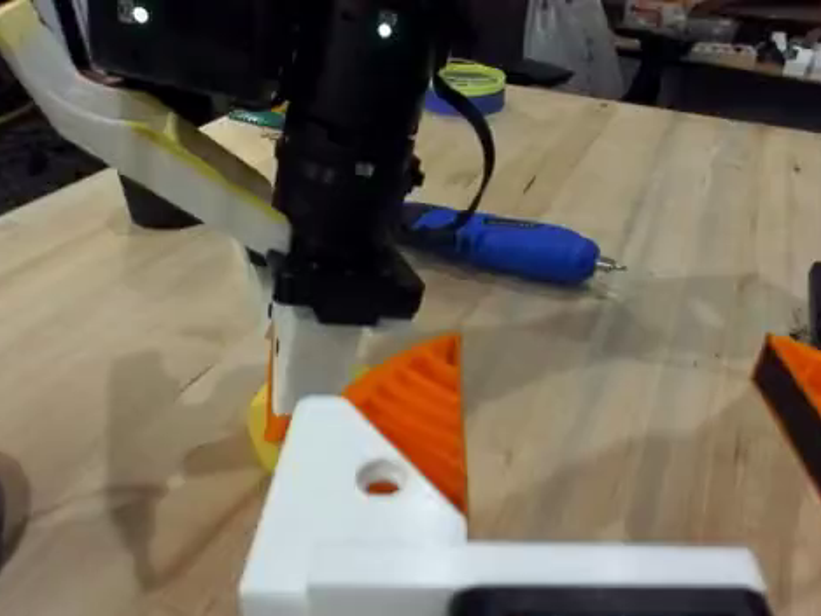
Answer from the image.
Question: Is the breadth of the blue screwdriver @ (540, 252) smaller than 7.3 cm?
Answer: Yes.

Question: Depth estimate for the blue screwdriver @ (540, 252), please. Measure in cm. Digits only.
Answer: 50.9

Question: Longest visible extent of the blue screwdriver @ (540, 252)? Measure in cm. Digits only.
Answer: 19.5

